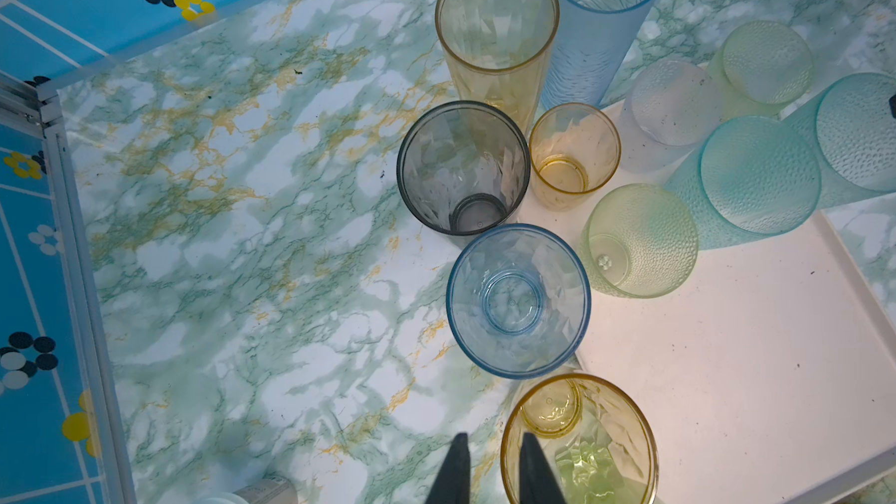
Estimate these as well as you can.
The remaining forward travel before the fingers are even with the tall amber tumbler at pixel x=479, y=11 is 24.0cm.
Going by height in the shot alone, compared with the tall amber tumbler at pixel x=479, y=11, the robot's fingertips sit lower.
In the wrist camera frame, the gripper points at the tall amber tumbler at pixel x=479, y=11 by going up.
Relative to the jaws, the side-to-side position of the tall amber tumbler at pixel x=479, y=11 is 0.6cm left.
